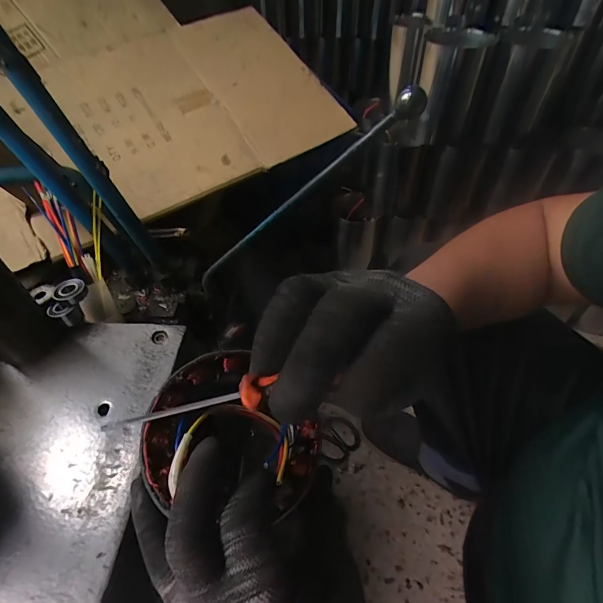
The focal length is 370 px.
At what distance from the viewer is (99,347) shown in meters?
0.459

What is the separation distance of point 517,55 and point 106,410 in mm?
834

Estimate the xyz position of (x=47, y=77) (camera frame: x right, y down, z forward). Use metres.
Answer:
(-0.500, -0.441, 0.732)

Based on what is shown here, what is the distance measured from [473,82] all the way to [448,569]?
2.851 ft

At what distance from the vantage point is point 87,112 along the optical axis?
2.361 ft

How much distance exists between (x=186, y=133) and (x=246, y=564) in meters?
0.741

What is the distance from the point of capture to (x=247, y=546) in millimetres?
179

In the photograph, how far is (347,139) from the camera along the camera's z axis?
78.5cm

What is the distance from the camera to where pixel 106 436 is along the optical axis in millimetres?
386

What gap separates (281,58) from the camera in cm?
82.5

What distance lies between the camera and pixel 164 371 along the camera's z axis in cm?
43.7

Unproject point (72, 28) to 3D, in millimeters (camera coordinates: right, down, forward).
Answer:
(-487, -582, 791)

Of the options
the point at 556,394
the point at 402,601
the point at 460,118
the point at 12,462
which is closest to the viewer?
the point at 12,462

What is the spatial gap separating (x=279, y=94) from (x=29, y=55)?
1.715 feet

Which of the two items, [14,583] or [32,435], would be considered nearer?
[14,583]

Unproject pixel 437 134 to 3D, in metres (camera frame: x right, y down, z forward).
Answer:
(0.263, -0.322, 0.718)

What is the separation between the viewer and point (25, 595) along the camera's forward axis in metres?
0.299

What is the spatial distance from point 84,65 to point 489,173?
871 mm

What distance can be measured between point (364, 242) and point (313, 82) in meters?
0.381

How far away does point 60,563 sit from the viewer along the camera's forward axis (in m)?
0.312

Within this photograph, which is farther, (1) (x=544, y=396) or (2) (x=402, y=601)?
(2) (x=402, y=601)

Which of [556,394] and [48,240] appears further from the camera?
[48,240]

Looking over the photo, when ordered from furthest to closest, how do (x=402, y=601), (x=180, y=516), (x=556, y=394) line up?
(x=402, y=601)
(x=556, y=394)
(x=180, y=516)
